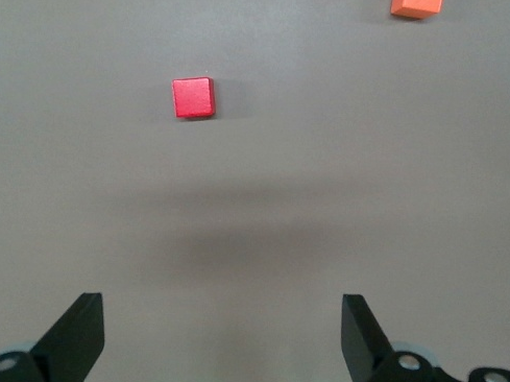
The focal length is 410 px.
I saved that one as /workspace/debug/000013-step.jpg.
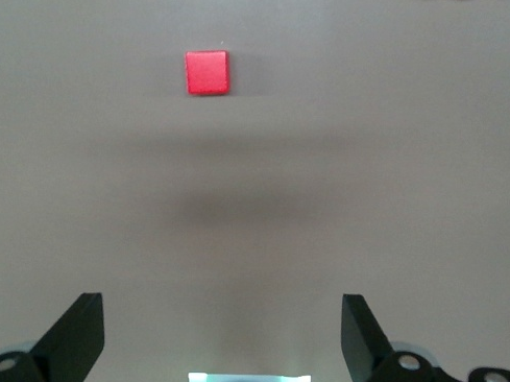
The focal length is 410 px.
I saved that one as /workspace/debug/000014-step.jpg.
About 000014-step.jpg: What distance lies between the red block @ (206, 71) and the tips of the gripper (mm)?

356 millimeters.

